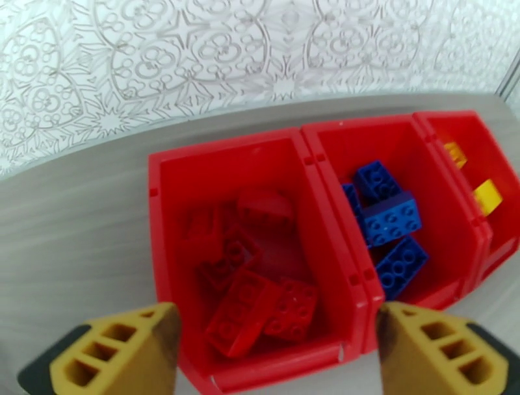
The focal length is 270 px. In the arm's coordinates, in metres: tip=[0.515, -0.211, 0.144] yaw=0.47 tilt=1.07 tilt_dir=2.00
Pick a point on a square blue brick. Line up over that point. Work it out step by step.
Square blue brick: at (400, 266)
Going straight down, the gripper lands at: (262, 336)
Error right in the picture ≈ 0.118 m
Error up in the picture ≈ 0.051 m
Picture right, in the arm's axes = (cos(yaw), sin(yaw)) = (cos(0.47), sin(0.47)) = (0.892, 0.453)
Picture up, in the arm's axes = (-sin(yaw), cos(yaw)) = (-0.453, 0.892)
Move = error right × picture right + error up × picture up = 0.118 × (0.892, 0.453) + 0.051 × (-0.453, 0.892) = (0.082, 0.099) m
New position = tip + move = (0.515, -0.211) + (0.082, 0.099) = (0.597, -0.112) m
Distance to move = √(0.082² + 0.099²) = 0.129 m
Lined up before the move (within 0.02 m)? 0.129 ≥ 0.02, so no
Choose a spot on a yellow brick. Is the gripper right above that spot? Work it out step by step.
Yellow brick: at (488, 196)
Going straight down, the gripper lands at: (262, 336)
Error right in the picture ≈ 0.243 m
Error up in the picture ≈ 0.108 m
Picture right, in the arm's axes = (cos(yaw), sin(yaw)) = (cos(0.47), sin(0.47)) = (0.892, 0.453)
Picture up, in the arm's axes = (-sin(yaw), cos(yaw)) = (-0.453, 0.892)
Move = error right × picture right + error up × picture up = 0.243 × (0.892, 0.453) + 0.108 × (-0.453, 0.892) = (0.168, 0.206) m
New position = tip + move = (0.515, -0.211) + (0.168, 0.206) = (0.683, -0.005) m
Distance to move = √(0.168² + 0.206²) = 0.266 m
Lined up (within 0.02 m)? 0.266 ≥ 0.02, so no
